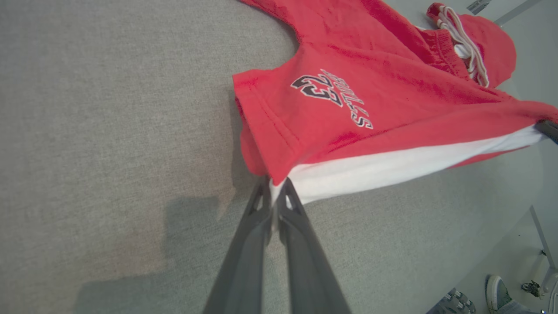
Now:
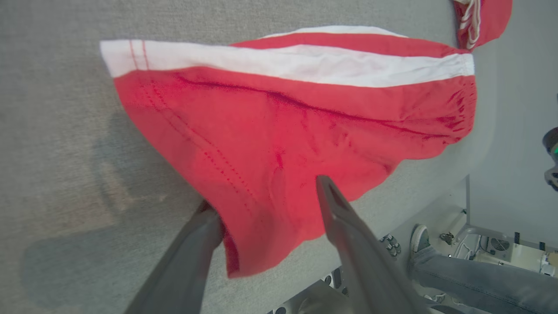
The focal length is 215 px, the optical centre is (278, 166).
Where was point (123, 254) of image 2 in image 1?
out of view
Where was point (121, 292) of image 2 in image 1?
out of view
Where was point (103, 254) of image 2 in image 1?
out of view
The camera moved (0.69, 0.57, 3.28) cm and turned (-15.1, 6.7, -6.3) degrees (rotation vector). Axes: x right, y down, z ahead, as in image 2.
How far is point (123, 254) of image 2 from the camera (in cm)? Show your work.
Same point in image 1: out of view, so can't triangulate
Depth by eye ≈ 13.0 cm
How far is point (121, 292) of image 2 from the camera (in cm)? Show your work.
Same point in image 1: out of view, so can't triangulate
Depth by eye ≈ 13.1 cm
